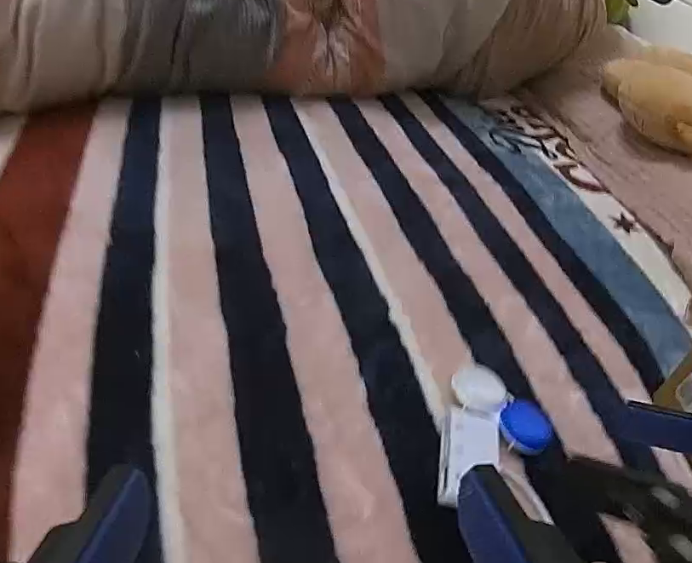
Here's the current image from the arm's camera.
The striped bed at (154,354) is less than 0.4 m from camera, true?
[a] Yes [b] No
[a] Yes
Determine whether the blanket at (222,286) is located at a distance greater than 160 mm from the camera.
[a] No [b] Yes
[b] Yes
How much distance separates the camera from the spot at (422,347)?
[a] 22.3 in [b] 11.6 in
[b] 11.6 in
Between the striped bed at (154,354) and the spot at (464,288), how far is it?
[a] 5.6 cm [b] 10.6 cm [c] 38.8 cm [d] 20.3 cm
[d] 20.3 cm
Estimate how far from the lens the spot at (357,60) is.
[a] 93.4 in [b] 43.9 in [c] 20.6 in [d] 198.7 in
[c] 20.6 in
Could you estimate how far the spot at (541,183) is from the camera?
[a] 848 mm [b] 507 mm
[b] 507 mm
